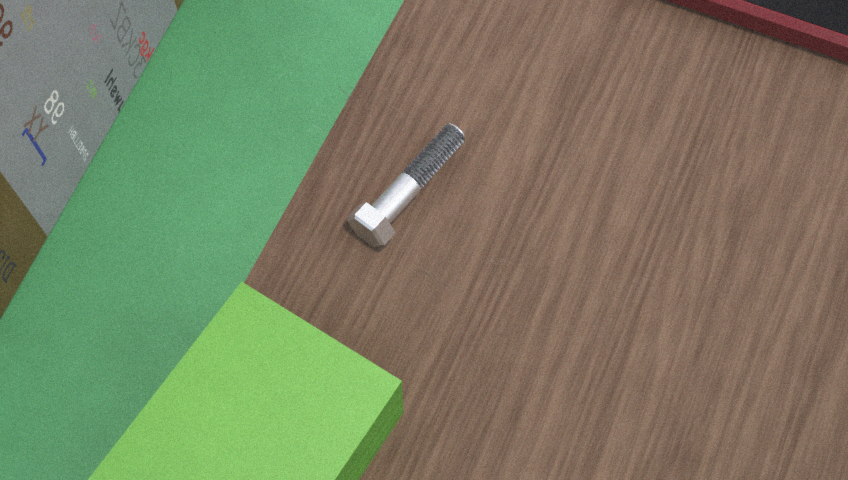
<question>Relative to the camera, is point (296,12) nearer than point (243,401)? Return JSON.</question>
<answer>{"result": false}</answer>
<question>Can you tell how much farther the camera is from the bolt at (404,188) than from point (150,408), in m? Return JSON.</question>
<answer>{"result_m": 0.036}</answer>
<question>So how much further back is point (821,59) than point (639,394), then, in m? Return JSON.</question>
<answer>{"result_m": 0.036}</answer>
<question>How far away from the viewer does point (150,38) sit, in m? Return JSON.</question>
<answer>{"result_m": 0.257}</answer>
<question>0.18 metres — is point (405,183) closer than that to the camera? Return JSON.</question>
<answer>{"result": false}</answer>
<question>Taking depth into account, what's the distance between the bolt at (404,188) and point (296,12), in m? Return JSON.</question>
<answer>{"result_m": 0.060}</answer>
